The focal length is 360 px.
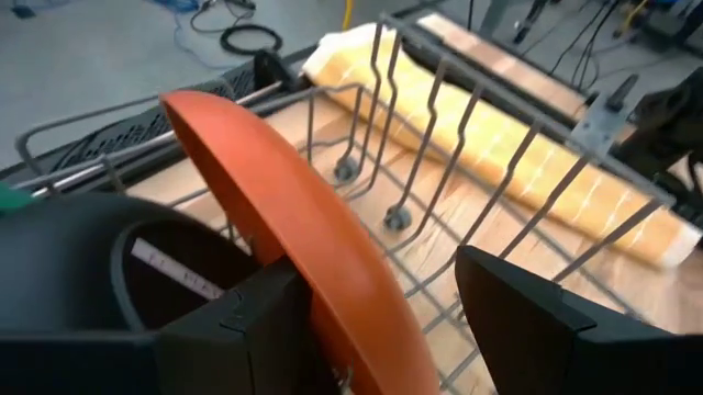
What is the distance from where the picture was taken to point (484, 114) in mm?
463

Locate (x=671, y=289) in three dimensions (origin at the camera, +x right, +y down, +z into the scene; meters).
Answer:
(0.346, 0.097, 0.384)

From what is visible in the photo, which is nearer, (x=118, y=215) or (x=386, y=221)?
(x=118, y=215)

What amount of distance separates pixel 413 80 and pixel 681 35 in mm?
3551

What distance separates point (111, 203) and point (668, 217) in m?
0.527

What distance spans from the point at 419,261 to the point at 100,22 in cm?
223.5

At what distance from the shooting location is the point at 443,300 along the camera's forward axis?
12.66 inches

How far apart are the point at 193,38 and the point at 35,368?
7.230 ft

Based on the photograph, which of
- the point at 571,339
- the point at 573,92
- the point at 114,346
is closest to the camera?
the point at 114,346

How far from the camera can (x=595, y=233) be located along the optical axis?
404 millimetres

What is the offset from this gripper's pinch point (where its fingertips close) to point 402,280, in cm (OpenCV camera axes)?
(3.4, 5.4, 21.5)

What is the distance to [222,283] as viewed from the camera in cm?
19.4

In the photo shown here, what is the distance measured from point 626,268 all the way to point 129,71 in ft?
6.427

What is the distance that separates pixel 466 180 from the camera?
424mm

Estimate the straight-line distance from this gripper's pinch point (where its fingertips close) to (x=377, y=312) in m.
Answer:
0.021

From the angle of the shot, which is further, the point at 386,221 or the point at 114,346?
the point at 386,221

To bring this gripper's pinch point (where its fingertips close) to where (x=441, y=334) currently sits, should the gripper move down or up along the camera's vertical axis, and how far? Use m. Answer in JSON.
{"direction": "down", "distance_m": 0.095}

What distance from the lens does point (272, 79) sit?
0.448 metres

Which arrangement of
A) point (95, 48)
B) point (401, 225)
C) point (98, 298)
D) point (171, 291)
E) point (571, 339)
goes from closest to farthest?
1. point (571, 339)
2. point (98, 298)
3. point (171, 291)
4. point (401, 225)
5. point (95, 48)

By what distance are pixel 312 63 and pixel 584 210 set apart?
370 mm

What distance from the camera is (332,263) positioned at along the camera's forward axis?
0.089 m

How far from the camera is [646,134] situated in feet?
1.350

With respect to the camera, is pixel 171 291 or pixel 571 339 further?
pixel 171 291

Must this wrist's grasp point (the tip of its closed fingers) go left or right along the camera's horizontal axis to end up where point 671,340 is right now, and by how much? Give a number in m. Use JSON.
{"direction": "right", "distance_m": 0.028}

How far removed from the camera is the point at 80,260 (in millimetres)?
128

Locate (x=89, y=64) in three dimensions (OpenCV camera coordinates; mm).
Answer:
(-1218, -629, 1618)

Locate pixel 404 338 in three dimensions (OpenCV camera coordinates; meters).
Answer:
(0.014, 0.037, 0.096)
